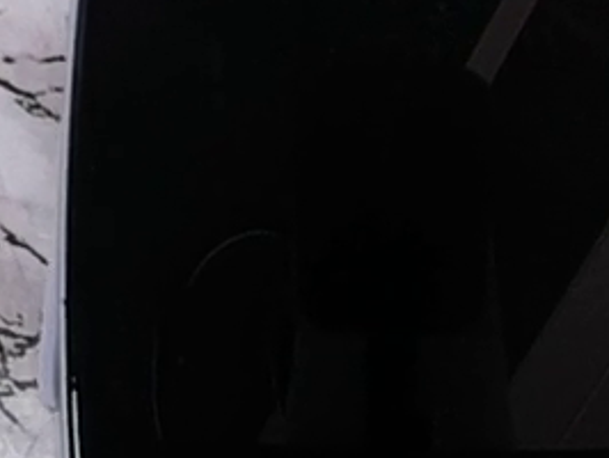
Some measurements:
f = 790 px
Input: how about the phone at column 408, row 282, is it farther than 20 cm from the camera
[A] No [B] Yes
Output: [A]
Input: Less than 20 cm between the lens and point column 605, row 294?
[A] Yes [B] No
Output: [A]
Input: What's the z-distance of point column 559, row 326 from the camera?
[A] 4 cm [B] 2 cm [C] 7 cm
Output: [C]
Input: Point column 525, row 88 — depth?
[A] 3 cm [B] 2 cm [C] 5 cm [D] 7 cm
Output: [D]
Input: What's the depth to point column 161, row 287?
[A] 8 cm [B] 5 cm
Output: [A]
